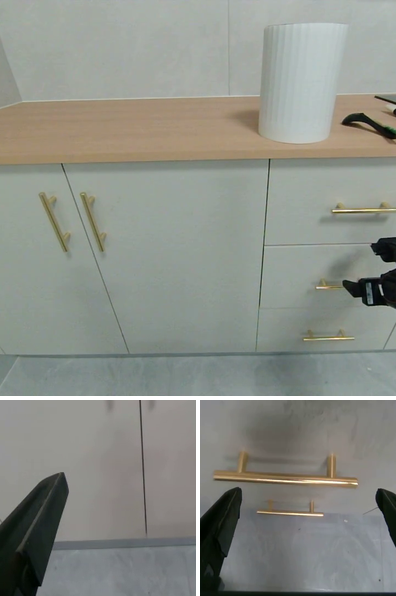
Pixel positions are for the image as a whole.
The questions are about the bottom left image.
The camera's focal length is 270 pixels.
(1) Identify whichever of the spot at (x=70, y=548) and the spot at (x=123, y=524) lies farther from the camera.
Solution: the spot at (x=70, y=548)
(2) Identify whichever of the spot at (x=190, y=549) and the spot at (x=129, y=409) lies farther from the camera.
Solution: the spot at (x=190, y=549)
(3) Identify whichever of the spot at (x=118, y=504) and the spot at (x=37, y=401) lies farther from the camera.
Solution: the spot at (x=118, y=504)
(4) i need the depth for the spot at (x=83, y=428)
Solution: 21.3 inches
